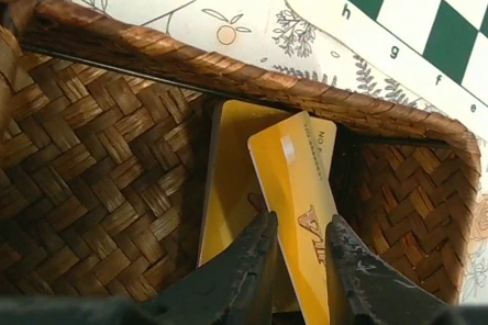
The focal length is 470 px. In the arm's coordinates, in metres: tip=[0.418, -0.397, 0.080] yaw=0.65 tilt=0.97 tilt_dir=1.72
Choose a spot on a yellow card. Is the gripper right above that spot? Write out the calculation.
Yellow card: at (285, 156)
Where the gripper would land: (235, 205)
Offset right in the image ≈ 0.010 m
Offset up in the image ≈ 0.020 m
Image right, in the arm's axes = (cos(yaw), sin(yaw)) = (cos(0.65), sin(0.65)) = (0.796, 0.605)
Image up, in the arm's axes = (-sin(yaw), cos(yaw)) = (-0.605, 0.796)
Move = offset right * image right + offset up * image up = 0.010 * (0.796, 0.605) + 0.020 * (-0.605, 0.796) = (-0.004, 0.022) m
Goal = tip + move = (0.418, -0.397) + (-0.004, 0.022) = (0.414, -0.375) m
Distance to move = sqrt((-0.004)^2 + 0.022^2) = 0.022 m
Lined up (within 0.02 m)? 0.022 >= 0.02, so no
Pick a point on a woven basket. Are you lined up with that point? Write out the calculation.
Woven basket: at (95, 205)
Where the gripper would land: (235, 205)
Offset right in the image ≈ -0.049 m
Offset up in the image ≈ 0.002 m
Image right, in the arm's axes = (cos(yaw), sin(yaw)) = (cos(0.65), sin(0.65)) = (0.796, 0.605)
Image up, in the arm's axes = (-sin(yaw), cos(yaw)) = (-0.605, 0.796)
Move = offset right * image right + offset up * image up = -0.049 * (0.796, 0.605) + 0.002 * (-0.605, 0.796) = (-0.040, -0.028) m
Goal = tip + move = (0.418, -0.397) + (-0.040, -0.028) = (0.378, -0.425) m
Distance to move = sqrt((-0.040)^2 + (-0.028)^2) = 0.049 m
Lined up (within 0.02 m)? 0.049 >= 0.02, so no
